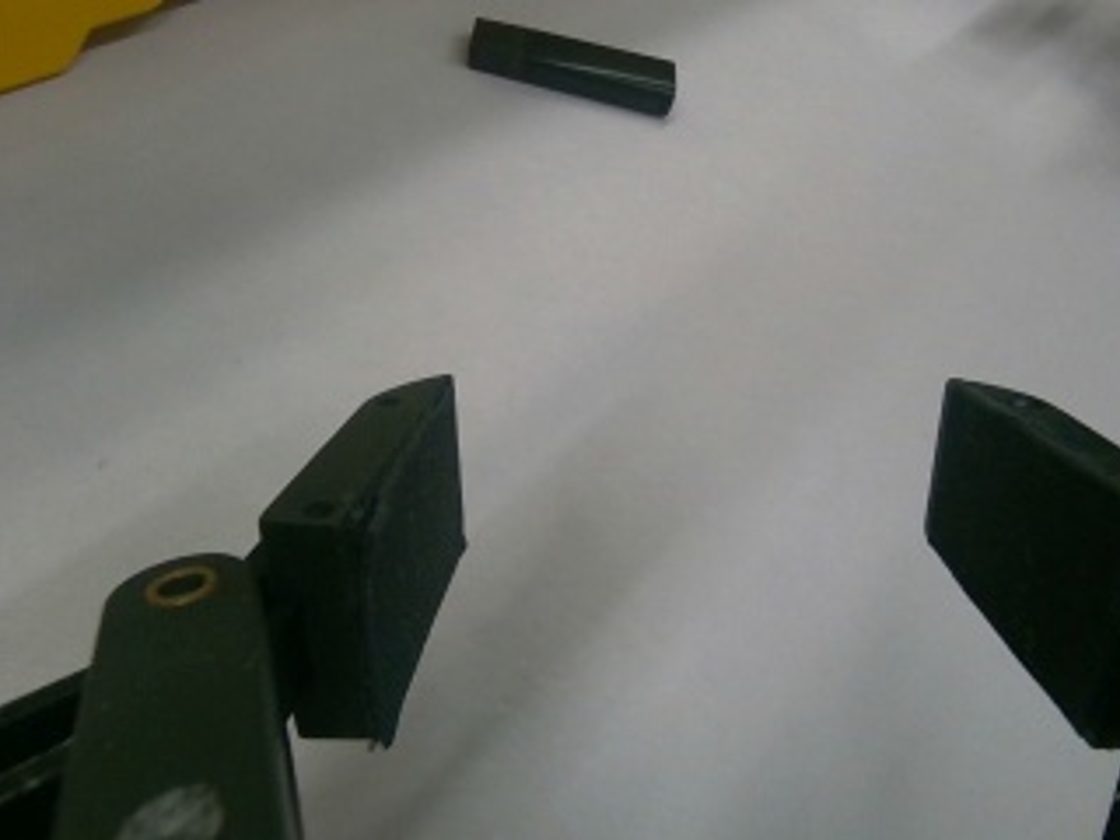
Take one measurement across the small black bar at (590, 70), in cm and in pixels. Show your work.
True span ≈ 6.1 cm
Opposite edges: (469, 40), (673, 91)
Span in the image = √((673 − 469)² + (91 − 40)²) = 210 px
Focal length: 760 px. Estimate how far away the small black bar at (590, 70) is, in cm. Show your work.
Depth = focal length × true span / span in the image = 760 × 6.1 / 210 = 22.1 cm
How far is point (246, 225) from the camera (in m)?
0.170
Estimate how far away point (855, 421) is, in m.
0.190
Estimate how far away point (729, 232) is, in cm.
21.3
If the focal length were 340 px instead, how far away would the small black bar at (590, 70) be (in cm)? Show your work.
Depth = focal length × true span / span in the image = 340 × 6.1 / 210 = 9.9 cm
